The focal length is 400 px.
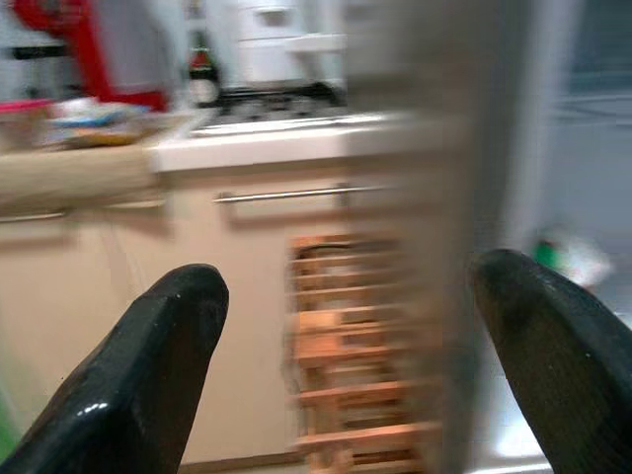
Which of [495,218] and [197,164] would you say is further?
[197,164]

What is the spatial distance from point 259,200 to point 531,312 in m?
0.57

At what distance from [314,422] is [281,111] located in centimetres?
51.8

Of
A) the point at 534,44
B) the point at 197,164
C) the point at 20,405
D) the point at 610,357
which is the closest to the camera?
the point at 610,357

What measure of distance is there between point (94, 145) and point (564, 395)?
66.1 centimetres

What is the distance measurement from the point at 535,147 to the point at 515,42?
3.9 cm

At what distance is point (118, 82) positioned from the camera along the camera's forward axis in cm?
87.5

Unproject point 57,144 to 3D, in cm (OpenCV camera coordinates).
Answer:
(-38.1, -13.5, 57.8)

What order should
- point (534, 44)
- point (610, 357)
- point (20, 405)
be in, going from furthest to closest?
point (20, 405) > point (534, 44) > point (610, 357)

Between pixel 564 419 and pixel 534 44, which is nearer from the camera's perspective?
pixel 564 419

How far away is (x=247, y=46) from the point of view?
83.6 cm

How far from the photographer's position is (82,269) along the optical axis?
661mm

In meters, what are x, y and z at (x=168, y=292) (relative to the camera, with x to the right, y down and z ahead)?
(-0.030, 0.011, 0.078)

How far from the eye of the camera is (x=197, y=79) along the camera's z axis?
942mm

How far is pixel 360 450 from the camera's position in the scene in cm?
31.9

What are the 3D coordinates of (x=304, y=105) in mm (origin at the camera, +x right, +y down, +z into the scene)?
(-26, -236, 714)

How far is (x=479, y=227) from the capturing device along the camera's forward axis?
0.535 feet

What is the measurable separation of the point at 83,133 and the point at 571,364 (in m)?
0.66

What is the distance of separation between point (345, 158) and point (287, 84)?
36.3 centimetres

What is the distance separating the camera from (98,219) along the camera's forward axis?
623 mm

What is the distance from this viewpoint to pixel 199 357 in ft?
0.27

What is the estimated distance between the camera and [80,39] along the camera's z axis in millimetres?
839

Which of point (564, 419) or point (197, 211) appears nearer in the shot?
point (564, 419)
